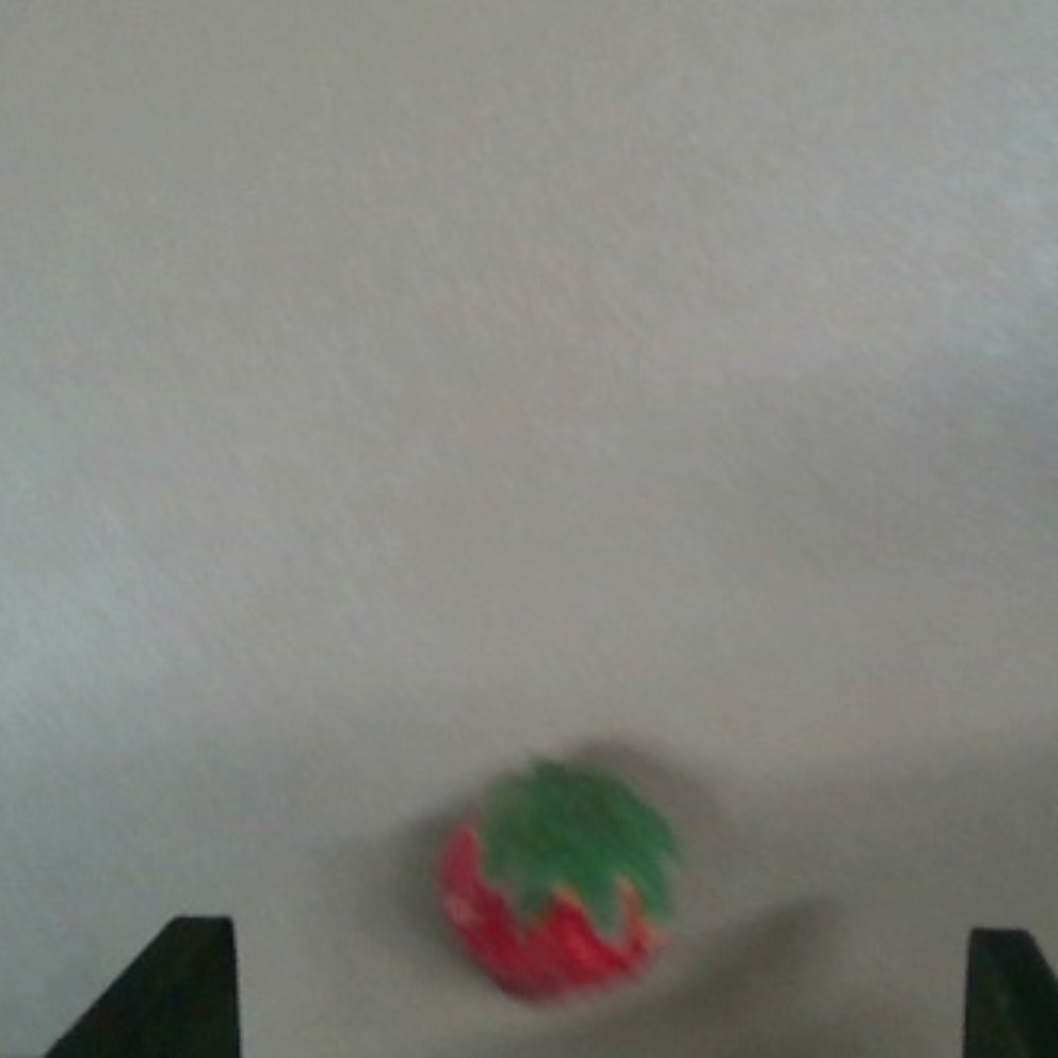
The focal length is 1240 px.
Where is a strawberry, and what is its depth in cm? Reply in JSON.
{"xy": [554, 874], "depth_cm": 17.1}
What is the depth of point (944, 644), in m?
0.191
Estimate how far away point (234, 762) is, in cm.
18.6
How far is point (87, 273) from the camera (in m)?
0.186
